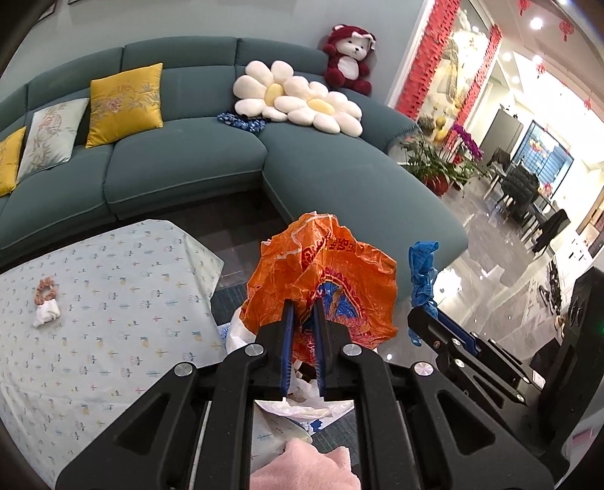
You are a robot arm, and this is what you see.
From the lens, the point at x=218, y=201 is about 120 centimetres away.
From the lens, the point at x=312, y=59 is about 127 centimetres away.
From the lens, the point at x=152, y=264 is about 39 centimetres away.
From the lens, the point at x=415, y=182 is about 102 centimetres away.
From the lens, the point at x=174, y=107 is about 94 centimetres away.
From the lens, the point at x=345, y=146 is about 105 centimetres away.
